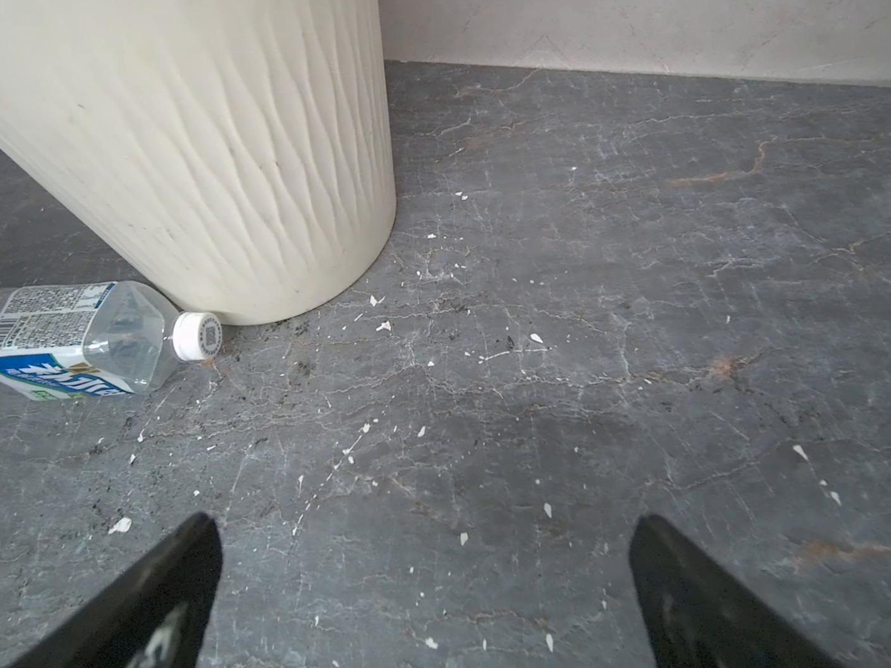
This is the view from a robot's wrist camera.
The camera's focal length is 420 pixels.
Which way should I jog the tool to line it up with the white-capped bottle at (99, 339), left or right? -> Going by the photo, left.
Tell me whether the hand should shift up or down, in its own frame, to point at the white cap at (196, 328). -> For pointing at the white cap at (196, 328), the required vertical shift in the gripper's own frame is down.
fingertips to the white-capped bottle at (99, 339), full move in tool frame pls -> It's 19.6 cm to the left, 5.4 cm down and 15.7 cm forward in the gripper's frame.
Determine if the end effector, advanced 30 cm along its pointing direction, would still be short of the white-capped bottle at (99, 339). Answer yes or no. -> No
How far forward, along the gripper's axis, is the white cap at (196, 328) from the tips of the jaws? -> Around 17.4 cm to go.
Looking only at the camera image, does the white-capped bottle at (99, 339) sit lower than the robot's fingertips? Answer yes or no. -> No.
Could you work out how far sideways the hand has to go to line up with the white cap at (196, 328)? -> 14.6 cm to the left, approximately.
